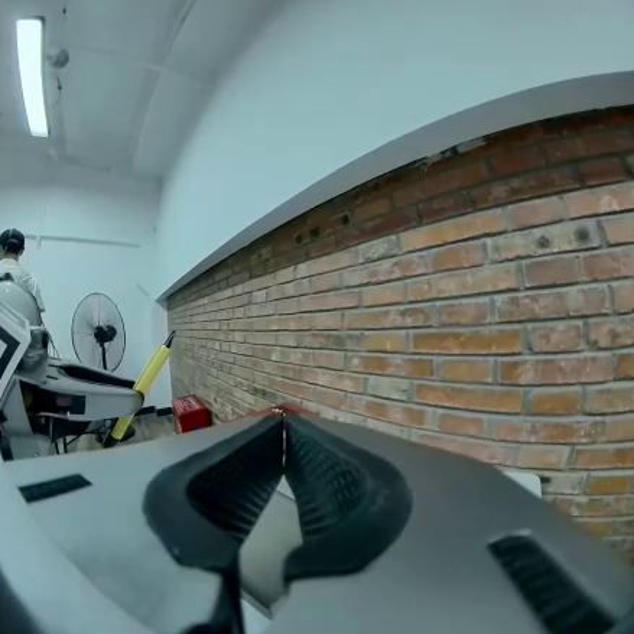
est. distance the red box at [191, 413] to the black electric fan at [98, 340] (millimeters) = 1219
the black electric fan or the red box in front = red box
